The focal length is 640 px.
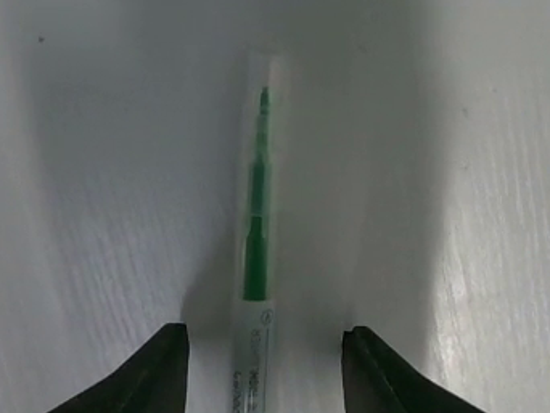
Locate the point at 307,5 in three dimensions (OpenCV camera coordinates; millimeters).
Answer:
(7, -41, 133)

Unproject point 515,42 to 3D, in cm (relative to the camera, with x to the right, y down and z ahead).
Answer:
(5.0, -3.4, 13.2)

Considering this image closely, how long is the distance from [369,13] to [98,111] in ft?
0.203

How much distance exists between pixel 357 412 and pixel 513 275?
50 mm

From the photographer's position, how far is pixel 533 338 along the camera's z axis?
0.484ft

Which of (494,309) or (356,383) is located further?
(494,309)

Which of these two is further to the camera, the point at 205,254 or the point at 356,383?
the point at 205,254

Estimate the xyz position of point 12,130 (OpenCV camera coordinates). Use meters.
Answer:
(-0.059, -0.017, 0.144)

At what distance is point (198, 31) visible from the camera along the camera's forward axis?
0.446 feet

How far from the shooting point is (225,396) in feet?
0.511

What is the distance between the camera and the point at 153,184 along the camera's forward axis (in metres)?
0.145

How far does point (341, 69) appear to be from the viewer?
136mm

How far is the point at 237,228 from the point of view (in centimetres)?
14.5

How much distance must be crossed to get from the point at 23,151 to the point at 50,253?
0.080 ft

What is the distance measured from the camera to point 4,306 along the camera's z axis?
0.154 metres

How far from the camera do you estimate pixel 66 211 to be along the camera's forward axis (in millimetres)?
147

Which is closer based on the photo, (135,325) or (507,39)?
(507,39)

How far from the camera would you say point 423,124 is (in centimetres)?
13.7

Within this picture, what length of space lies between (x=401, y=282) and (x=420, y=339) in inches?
0.61

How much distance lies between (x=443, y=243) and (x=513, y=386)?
0.135ft

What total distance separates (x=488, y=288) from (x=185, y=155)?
76 millimetres
